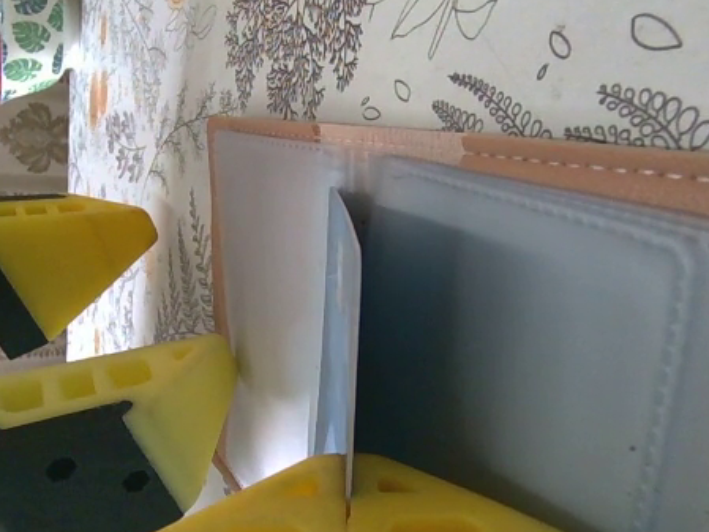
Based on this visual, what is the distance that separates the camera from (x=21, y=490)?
0.125 m

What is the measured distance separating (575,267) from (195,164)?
0.167m

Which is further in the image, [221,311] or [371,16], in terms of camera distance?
[221,311]

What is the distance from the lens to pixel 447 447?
9.7 cm

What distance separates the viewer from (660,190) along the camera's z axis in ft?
0.216

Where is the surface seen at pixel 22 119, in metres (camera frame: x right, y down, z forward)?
(-0.323, -0.143, 0.585)

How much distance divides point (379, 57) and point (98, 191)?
33.5 cm

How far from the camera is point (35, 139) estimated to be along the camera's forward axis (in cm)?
59.4

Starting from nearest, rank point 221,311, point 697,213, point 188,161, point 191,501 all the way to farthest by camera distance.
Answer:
point 697,213 → point 191,501 → point 221,311 → point 188,161

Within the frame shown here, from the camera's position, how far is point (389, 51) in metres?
0.111

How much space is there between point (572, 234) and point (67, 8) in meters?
0.485

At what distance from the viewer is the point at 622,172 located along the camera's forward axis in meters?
0.070

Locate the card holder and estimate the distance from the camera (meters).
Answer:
(572, 349), 0.076 meters

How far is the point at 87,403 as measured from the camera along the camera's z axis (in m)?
0.134

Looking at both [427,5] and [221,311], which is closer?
[427,5]

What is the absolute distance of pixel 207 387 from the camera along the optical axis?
0.156 metres

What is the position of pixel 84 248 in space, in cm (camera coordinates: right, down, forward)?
(-10.4, -0.7, 23.3)

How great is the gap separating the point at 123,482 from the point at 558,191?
0.373 feet
